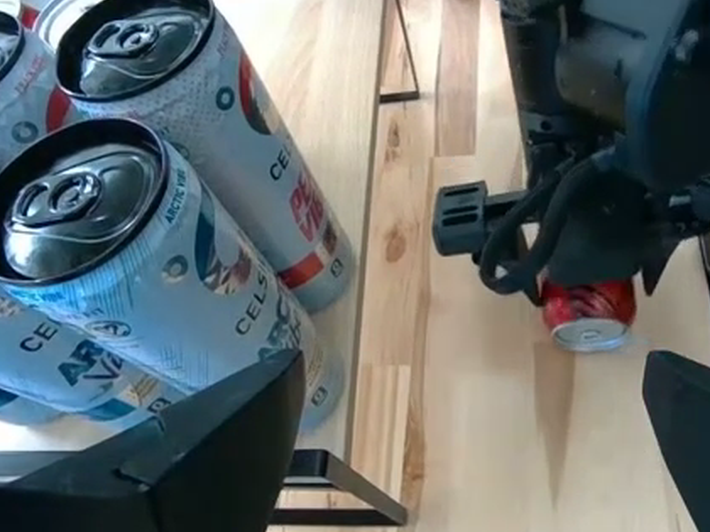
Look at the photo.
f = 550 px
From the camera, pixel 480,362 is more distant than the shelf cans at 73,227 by 26.0 cm.
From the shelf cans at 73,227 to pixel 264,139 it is 8.4 cm.
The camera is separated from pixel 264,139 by 21.3 cm.
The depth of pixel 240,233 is 18.8 cm.
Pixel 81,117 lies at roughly 19.5 cm from the camera.
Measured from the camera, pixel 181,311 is 16.2 cm away.
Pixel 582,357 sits 38.7 cm from the camera.
